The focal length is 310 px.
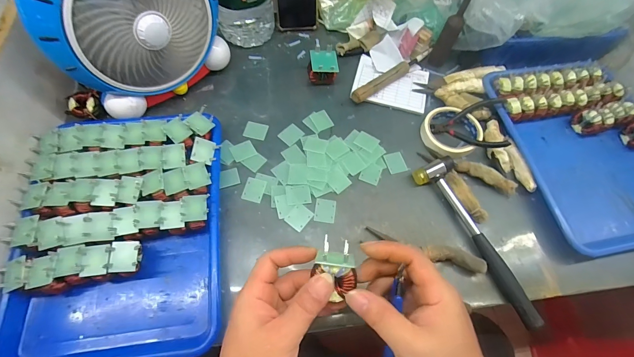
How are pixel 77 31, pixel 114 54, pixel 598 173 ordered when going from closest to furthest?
pixel 77 31
pixel 114 54
pixel 598 173

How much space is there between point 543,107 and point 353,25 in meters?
0.361

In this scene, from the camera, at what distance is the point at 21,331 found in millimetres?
359

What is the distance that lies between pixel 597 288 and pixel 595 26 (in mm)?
413

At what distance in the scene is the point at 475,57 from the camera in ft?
1.916

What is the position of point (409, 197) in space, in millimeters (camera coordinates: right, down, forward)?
(142, 29, 470)

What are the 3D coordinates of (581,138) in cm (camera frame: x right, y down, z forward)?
(45.6, -6.9, 52.7)

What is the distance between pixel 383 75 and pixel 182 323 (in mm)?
478

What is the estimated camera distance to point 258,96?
1.773 ft

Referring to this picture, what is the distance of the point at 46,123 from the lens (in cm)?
45.3

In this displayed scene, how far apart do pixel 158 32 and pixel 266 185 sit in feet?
0.826

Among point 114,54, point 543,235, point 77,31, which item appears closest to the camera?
point 77,31

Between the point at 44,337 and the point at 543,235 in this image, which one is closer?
the point at 44,337

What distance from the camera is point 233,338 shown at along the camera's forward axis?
25.0 cm

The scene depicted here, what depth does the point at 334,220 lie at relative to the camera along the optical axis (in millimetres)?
442

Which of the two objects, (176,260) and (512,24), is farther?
(512,24)

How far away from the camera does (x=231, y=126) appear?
19.87 inches

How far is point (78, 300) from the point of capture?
380 millimetres

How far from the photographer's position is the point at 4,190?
37.7 cm

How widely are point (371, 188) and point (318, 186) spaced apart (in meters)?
0.083

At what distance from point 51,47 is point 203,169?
22.0 centimetres

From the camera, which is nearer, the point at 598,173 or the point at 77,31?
the point at 77,31

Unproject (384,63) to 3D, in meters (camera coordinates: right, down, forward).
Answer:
(0.124, -0.212, 0.564)
